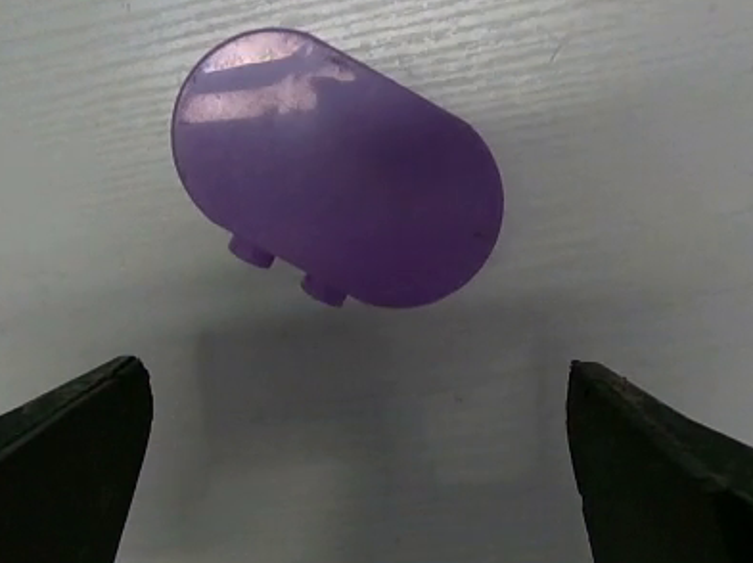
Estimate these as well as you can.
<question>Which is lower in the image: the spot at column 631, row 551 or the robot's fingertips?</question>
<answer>the spot at column 631, row 551</answer>
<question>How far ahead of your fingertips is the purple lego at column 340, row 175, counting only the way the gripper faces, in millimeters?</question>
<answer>22 mm</answer>
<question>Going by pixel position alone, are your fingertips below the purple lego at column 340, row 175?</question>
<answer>yes</answer>
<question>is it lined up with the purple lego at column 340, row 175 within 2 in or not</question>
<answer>yes</answer>
